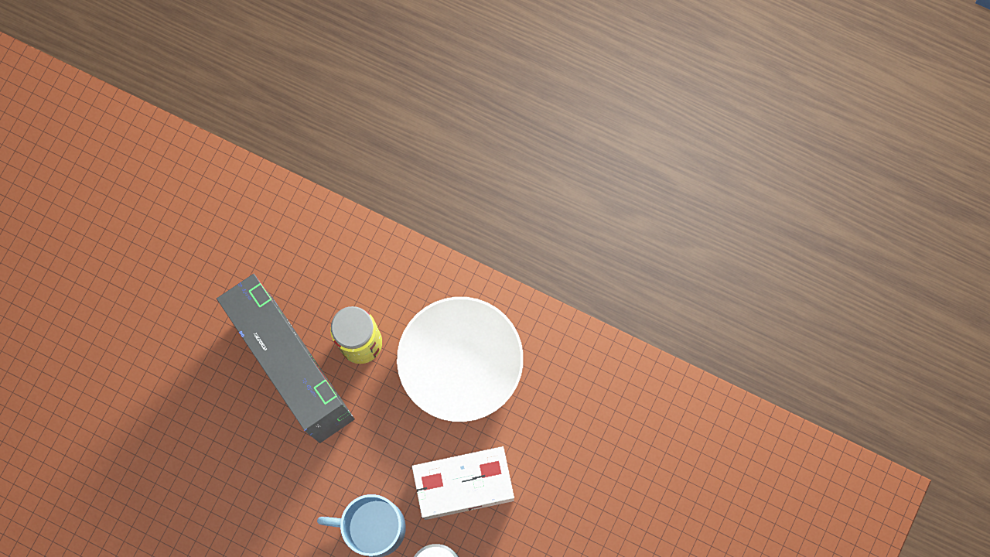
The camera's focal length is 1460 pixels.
closer one? pixel (527, 8) / the jar at (356, 335) -> The jar at (356, 335) is closer.
Is the mug at (370, 525) at less than 140 cm from the camera? -> no
Distance of the box at (462, 483) from the lens? -> Approximately 196 cm.
For this image, is the camera closer to the bowl at (459, 359) or not, when compared with pixel (462, 251)? -> yes
What's the spatial distance between the box at (462, 483) and the mug at (370, 525)? -> Best guess: 15 cm.
Of pixel (262, 77) and pixel (677, 400), is the latter farther from the camera? -> no
please estimate depth for pixel (270, 174) -> It's roughly 213 cm from the lens.
What's the spatial distance between the bowl at (459, 359) and the jar at (356, 335)? -> They're about 18 cm apart.
